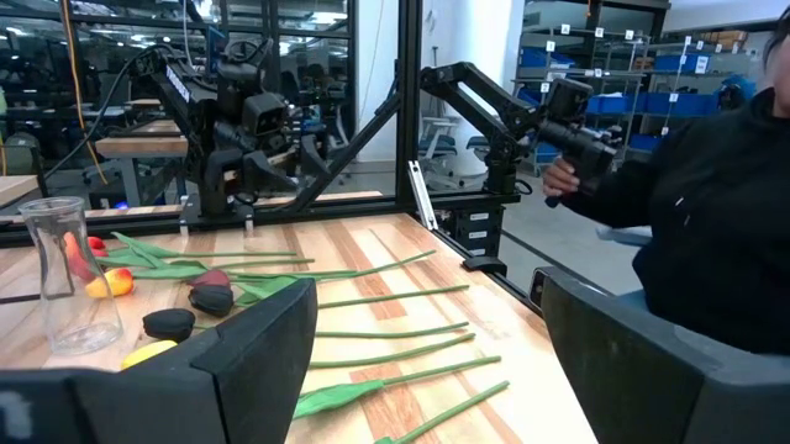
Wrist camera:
Ignoring sideways offset, the leaf seen at (333,396) is ahead of the fingertips along the gripper's pointing direction by 178 millimetres.
The sideways and vertical offset from the gripper's axis to the leaf seen at (333,396) is 67 millimetres left and 201 millimetres down.
